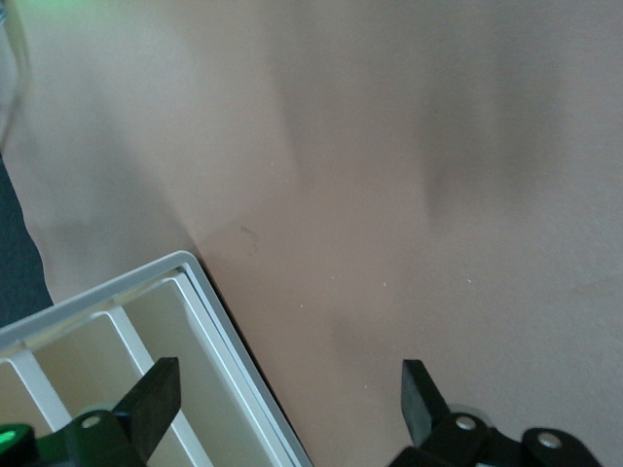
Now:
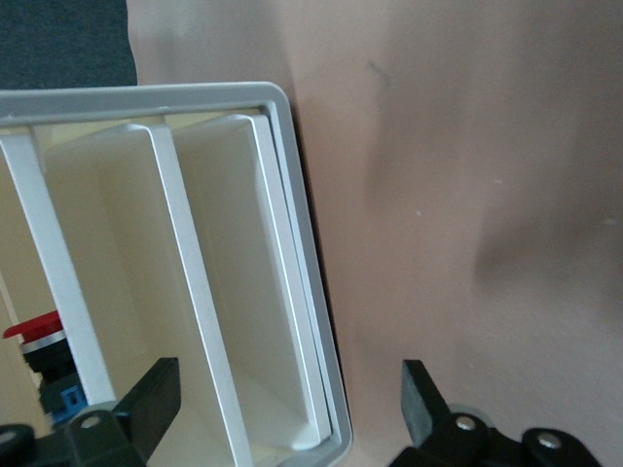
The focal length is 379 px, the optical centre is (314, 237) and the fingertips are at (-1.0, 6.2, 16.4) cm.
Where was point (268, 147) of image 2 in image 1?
[190, 292]
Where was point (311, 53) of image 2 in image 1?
[202, 226]
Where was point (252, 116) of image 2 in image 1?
[174, 276]
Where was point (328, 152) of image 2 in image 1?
[233, 282]
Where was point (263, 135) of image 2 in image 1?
[185, 286]
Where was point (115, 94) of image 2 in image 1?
[80, 299]
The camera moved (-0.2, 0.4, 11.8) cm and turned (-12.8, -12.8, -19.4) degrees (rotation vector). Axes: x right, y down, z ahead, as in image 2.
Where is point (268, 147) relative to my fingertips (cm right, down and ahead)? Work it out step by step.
Match in image 1: (190, 292)
Lens distortion: small
With the camera's turn undone = (190, 292) rotated by (12.8, 12.8, 19.4) degrees = (281, 179)
Shift in y = 179 − 147 = 32 px
Pixels from centre = 179 − 237 = -58 px
Depth = (focal length × move down − pixels from centre × move ahead) ÷ shift = (379 × 0.4 − (-58) × 11.8) ÷ 32 = (151.6 − (-684.4)) ÷ 32 = 836 ÷ 32 = 26.1 cm
Right of the camera = (x − centre x) × depth ÷ focal length = (268 − 314) × 26.1 ÷ 379 = -3.2 cm
Down from the camera = (y − centre y) × depth ÷ focal length = (147 − 237) × 26.1 ÷ 379 = -6.2 cm
From the fingertips = (right, down, depth) − fingertips = (-3.2, -6.2, 26.1) − (-1.0, 6.2, 16.4) = (-2.2, -12.4, 9.7) cm
Between the fingers? no
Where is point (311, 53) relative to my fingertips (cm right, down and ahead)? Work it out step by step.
Match in image 1: (202, 226)
Lens distortion: small
With the camera's turn undone = (202, 226) rotated by (12.8, 12.8, 19.4) degrees = (310, 120)
Shift in y = 120 − 53 = 67 px
Pixels from centre = 120 − 237 = -117 px
Depth = (focal length × move down − pixels from centre × move ahead) ÷ shift = (379 × 0.4 − (-117) × 11.8) ÷ 67 = (151.6 − (-1380.6)) ÷ 67 = 1532.2 ÷ 67 = 22.9 cm
Right of the camera = (x − centre x) × depth ÷ focal length = (311 − 314) × 22.9 ÷ 379 = -0.2 cm
Down from the camera = (y − centre y) × depth ÷ focal length = (53 − 237) × 22.9 ÷ 379 = -11.1 cm
From the fingertips = (right, down, depth) − fingertips = (-0.2, -11.1, 22.9) − (-1.0, 6.2, 16.4) = (0.8, -17.3, 6.5) cm
Between the fingers? no
